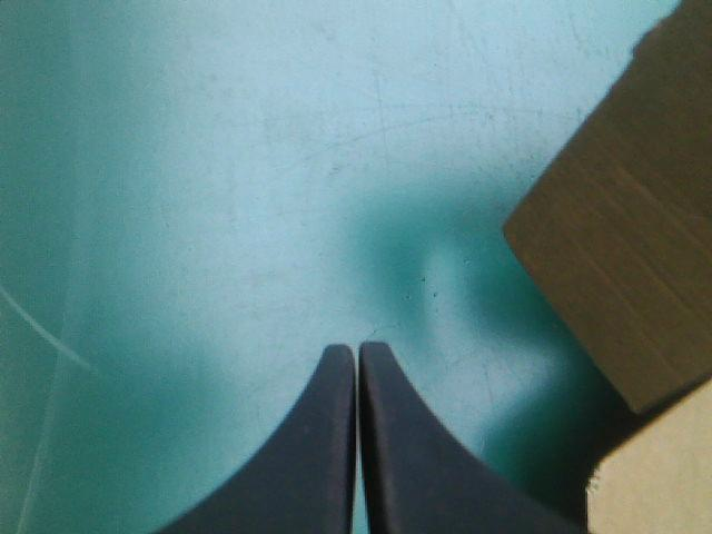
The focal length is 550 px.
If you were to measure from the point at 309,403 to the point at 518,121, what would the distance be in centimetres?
30.2

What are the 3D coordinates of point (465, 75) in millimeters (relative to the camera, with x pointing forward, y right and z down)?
(344, 71, -103)

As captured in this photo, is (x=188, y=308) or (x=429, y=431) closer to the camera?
(x=429, y=431)

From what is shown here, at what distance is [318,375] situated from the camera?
0.329ft

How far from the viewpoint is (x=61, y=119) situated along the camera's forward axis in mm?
259

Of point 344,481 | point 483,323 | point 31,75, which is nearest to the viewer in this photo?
point 344,481

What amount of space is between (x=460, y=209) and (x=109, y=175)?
188mm

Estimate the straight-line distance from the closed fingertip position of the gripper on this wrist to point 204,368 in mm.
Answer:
157

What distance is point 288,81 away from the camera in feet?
0.990

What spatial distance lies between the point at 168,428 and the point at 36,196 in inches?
4.72

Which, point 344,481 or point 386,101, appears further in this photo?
point 386,101

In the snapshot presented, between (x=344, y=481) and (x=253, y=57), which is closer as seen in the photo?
(x=344, y=481)

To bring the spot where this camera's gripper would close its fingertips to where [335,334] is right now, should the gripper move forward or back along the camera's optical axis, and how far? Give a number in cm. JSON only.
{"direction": "forward", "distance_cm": 16.3}

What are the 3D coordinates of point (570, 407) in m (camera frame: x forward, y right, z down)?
(0.321, 0.126, 0.097)

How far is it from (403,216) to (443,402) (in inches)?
4.06

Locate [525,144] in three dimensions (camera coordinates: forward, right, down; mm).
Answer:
(349, 110, -61)

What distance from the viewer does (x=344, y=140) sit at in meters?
0.306

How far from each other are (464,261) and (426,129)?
0.081 metres

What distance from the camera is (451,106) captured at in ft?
1.101

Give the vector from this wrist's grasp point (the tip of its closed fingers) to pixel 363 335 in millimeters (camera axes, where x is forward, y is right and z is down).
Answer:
(168, 5, 19)

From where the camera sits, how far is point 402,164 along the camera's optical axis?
1.036 ft

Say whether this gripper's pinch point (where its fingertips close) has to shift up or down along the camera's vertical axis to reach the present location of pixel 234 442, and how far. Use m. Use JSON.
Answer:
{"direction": "down", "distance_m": 0.062}

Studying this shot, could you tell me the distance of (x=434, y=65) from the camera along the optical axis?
0.337 m

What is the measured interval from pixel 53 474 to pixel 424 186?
227mm

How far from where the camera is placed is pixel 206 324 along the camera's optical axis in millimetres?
262

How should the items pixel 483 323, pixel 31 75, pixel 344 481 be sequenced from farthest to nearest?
pixel 483 323 → pixel 31 75 → pixel 344 481

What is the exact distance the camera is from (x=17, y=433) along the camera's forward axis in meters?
0.229
